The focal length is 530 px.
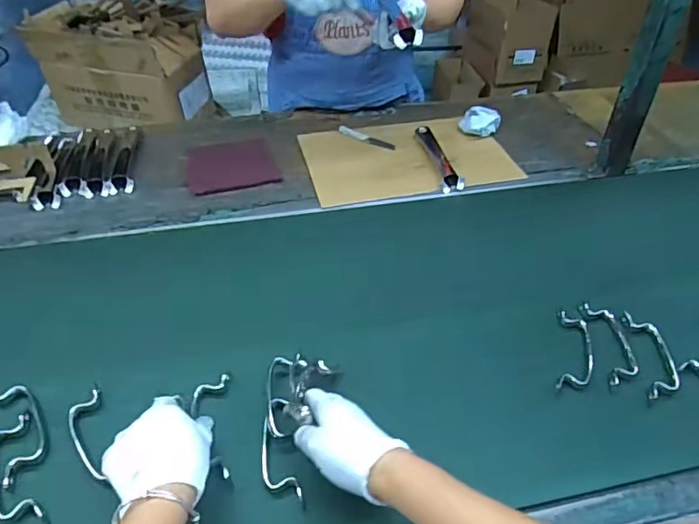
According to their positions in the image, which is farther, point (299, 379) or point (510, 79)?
point (510, 79)

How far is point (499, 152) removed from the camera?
0.960 metres

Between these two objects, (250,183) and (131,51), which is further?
(131,51)

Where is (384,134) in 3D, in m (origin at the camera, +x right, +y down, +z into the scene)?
(0.069, -0.246, 1.018)

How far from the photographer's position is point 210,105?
4.138 feet

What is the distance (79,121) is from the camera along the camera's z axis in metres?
1.220

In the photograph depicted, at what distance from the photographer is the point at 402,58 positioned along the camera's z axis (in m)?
1.073

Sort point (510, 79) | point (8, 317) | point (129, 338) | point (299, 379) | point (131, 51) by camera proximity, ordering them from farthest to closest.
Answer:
point (510, 79), point (131, 51), point (129, 338), point (8, 317), point (299, 379)

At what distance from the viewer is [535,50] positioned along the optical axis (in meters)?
2.500

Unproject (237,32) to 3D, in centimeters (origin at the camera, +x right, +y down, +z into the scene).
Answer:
(-19.6, -40.7, 94.8)

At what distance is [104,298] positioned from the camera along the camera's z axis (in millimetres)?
914

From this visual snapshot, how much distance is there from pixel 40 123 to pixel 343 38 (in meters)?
0.751

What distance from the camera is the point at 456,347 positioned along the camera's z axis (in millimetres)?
881

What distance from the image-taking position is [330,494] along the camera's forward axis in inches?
19.59

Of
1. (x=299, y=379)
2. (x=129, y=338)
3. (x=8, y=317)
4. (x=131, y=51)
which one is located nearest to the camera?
(x=299, y=379)

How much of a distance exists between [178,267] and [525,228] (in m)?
0.604

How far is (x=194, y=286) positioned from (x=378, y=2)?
614 mm

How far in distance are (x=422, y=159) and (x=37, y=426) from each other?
0.705 metres

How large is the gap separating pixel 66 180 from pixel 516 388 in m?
0.790

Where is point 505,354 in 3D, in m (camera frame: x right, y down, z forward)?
(0.246, 0.145, 0.819)

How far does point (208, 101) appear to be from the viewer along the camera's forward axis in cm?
124.3

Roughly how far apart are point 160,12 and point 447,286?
2.616ft

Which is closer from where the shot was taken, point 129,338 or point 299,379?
point 299,379
